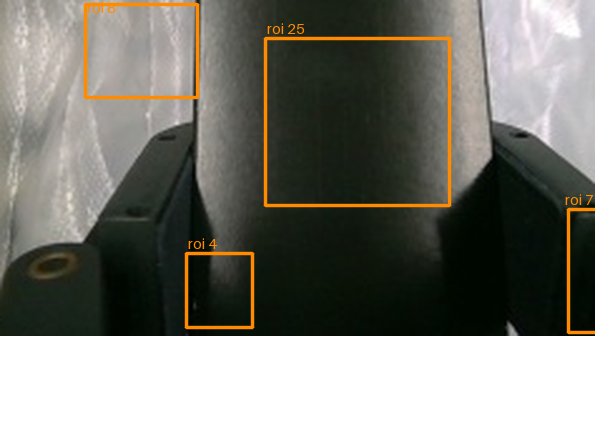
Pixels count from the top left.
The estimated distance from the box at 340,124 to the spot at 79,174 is 0.086 m.
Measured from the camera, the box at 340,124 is 0.086 m away.
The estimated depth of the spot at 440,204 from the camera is 0.083 m.
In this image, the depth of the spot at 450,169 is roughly 0.085 m.
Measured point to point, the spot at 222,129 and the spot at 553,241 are 0.049 m apart.
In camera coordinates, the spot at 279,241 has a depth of 0.081 m.
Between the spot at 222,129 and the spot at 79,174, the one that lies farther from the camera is the spot at 79,174.
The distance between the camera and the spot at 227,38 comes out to 0.087 m.
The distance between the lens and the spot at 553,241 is 0.069 m.
